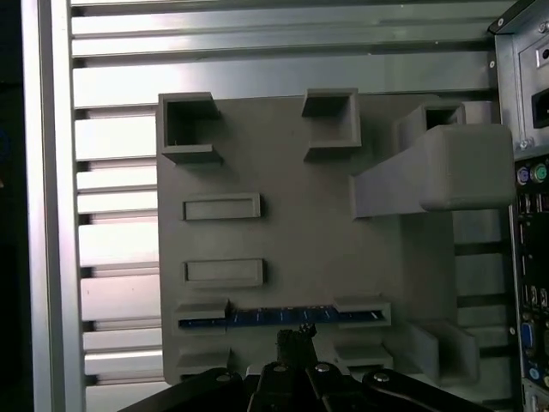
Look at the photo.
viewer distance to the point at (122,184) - 10.0 inches
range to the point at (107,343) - 9.8 inches
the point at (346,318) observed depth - 8.9 inches
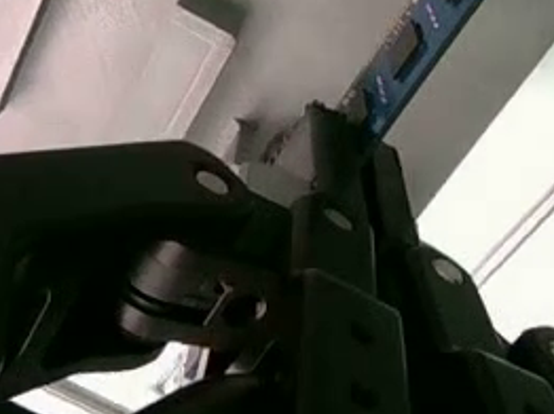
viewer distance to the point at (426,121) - 9.1 inches
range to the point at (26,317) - 3.8 inches
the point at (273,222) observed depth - 4.9 inches
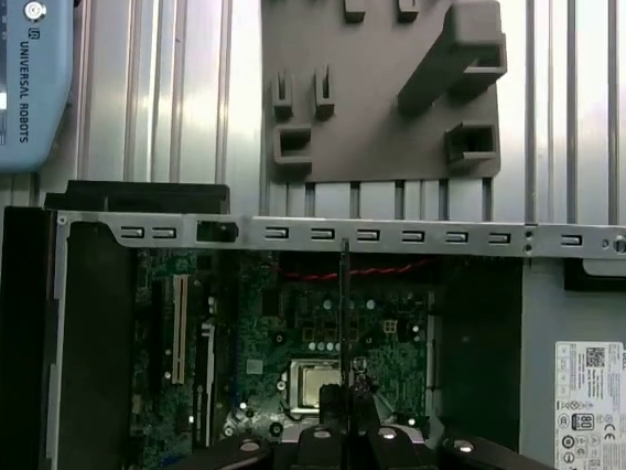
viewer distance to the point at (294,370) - 14.2 inches
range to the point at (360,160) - 14.9 inches
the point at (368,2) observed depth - 15.0 inches
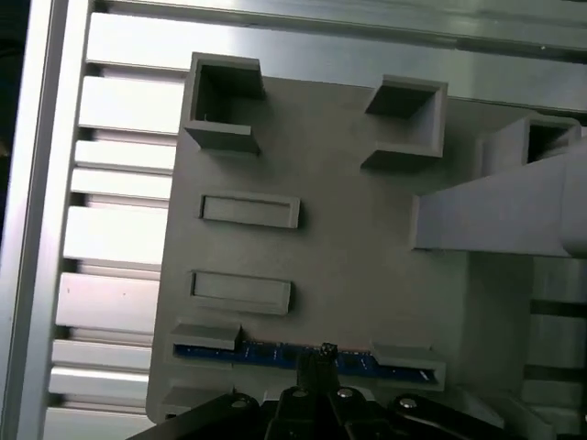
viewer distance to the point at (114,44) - 8.6 inches
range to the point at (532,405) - 8.6 inches
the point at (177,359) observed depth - 7.2 inches
